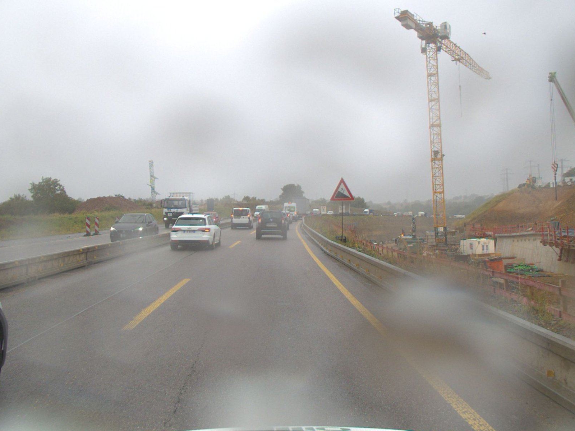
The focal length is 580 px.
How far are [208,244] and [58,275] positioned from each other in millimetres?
10845

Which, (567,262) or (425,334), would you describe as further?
(567,262)

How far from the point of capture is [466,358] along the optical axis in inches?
248

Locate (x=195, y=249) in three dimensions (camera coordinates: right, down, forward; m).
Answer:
(-3.58, 1.25, 22.55)

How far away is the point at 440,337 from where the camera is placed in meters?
7.30

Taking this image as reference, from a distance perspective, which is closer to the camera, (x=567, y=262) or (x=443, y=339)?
(x=443, y=339)

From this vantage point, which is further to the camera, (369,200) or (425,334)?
(369,200)

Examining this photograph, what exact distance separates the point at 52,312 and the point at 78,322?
1.04 m

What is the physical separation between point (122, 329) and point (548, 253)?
74.5 meters

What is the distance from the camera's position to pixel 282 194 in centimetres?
2709

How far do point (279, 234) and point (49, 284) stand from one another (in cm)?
2179

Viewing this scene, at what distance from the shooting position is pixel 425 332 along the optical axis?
7.46 meters

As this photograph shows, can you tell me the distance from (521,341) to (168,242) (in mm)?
18167

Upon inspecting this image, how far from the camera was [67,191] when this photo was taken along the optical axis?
40274mm

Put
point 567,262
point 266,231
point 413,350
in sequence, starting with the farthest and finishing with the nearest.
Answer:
1. point 567,262
2. point 266,231
3. point 413,350

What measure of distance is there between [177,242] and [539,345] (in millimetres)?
18389

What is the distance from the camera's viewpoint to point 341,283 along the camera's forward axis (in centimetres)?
1272

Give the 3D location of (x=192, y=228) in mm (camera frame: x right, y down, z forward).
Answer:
(-3688, 507, 22540)

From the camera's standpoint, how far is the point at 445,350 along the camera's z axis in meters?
6.61

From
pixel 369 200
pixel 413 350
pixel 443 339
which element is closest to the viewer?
pixel 413 350

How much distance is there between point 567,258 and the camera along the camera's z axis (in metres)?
66.4

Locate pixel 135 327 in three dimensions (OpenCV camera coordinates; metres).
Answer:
(-2.04, 1.42, 7.74)

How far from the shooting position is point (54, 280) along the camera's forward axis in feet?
42.5
